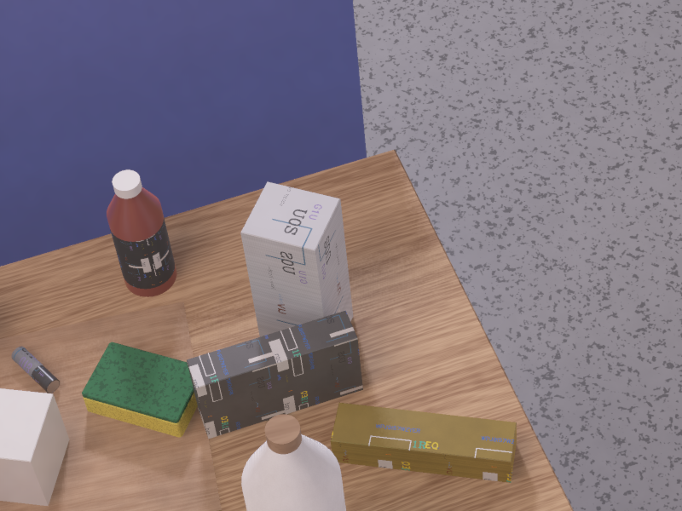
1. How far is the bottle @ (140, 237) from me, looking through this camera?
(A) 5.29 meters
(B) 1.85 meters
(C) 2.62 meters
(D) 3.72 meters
(B) 1.85 meters
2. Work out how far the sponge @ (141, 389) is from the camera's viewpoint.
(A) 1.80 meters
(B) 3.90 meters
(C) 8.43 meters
(A) 1.80 meters
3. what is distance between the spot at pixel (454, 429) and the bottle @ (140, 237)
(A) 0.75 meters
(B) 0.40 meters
(B) 0.40 meters
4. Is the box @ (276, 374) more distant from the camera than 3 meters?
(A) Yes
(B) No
(B) No
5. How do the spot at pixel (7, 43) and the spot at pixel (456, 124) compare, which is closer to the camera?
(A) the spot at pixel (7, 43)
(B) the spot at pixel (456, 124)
(A) the spot at pixel (7, 43)
